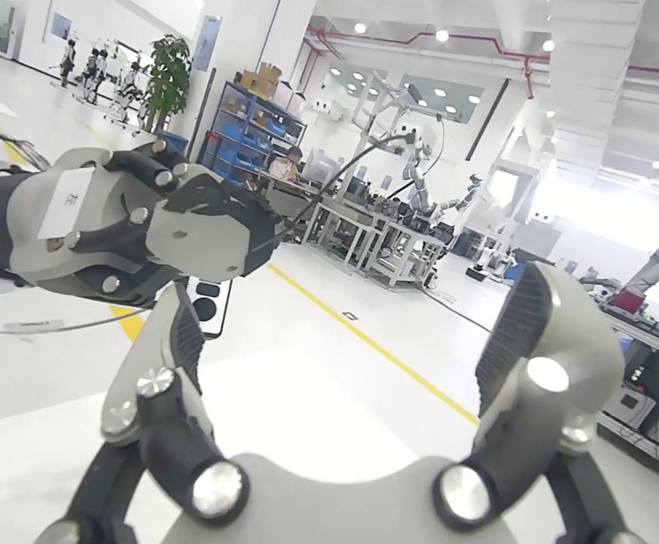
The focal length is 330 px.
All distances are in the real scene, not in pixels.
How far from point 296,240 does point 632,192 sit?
6010 mm

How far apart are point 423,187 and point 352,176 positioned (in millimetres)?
1235

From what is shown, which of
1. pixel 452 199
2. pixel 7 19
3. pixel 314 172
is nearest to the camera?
pixel 314 172

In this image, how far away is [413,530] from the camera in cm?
5.3

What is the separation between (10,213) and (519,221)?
7.112m

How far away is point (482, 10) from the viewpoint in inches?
179.12

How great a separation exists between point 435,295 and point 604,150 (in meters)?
4.388

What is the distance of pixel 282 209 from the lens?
4.283 meters

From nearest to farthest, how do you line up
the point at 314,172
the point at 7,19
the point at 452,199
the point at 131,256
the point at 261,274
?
the point at 131,256 < the point at 261,274 < the point at 314,172 < the point at 452,199 < the point at 7,19

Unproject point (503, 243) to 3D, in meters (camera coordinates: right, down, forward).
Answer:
(3.391, -0.560, 6.100)

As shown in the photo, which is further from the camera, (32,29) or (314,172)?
(32,29)

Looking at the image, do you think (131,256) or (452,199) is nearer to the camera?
(131,256)

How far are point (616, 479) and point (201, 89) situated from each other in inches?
238.64

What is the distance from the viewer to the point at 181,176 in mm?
161

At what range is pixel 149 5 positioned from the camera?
6.130 meters

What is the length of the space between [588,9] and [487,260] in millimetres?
3954

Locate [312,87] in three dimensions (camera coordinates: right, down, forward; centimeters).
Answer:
(-34.1, -402.0, 690.9)

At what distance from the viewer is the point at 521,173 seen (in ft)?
19.284

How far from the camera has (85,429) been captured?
37.5 cm

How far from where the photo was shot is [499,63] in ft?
17.753

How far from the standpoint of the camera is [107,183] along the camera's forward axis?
0.161m

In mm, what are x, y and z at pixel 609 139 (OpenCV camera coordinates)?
(5023, -2382, 5477)

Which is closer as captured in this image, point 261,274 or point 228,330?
point 228,330
